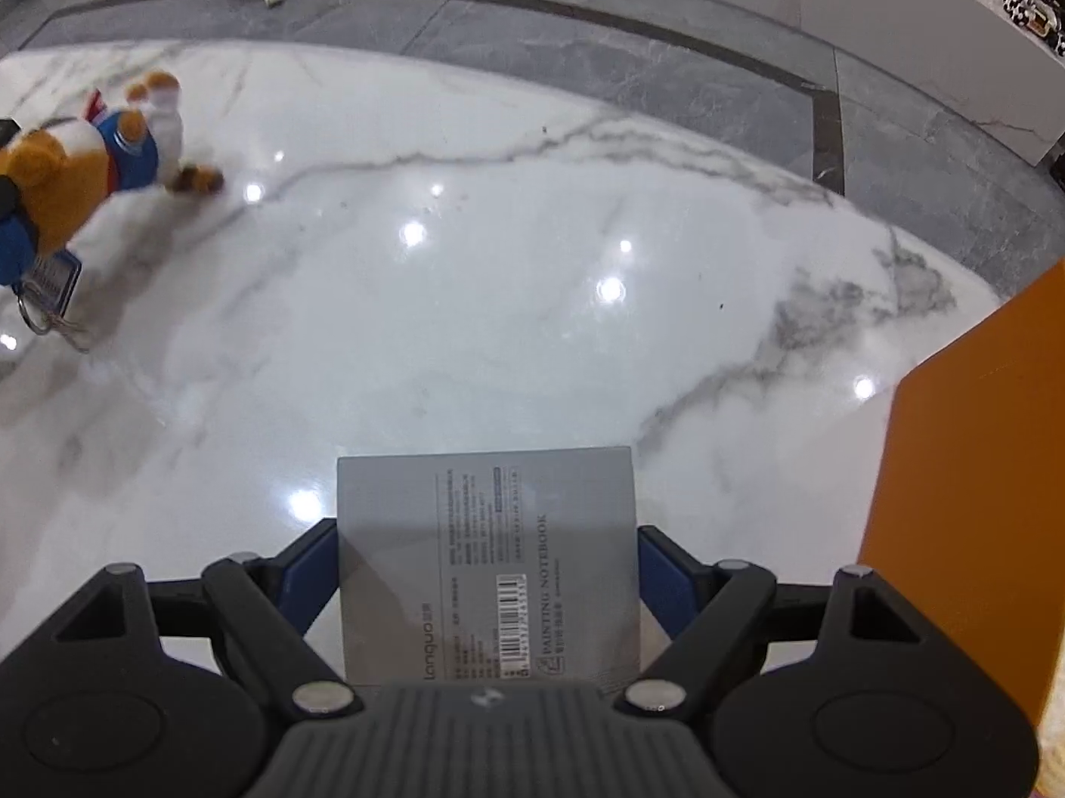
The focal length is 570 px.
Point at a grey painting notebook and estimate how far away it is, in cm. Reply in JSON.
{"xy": [486, 556], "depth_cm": 12.4}
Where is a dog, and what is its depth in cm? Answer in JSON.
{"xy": [78, 178], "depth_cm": 17.4}
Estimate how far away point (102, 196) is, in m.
0.196
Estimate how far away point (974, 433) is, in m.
0.136
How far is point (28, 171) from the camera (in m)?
0.150
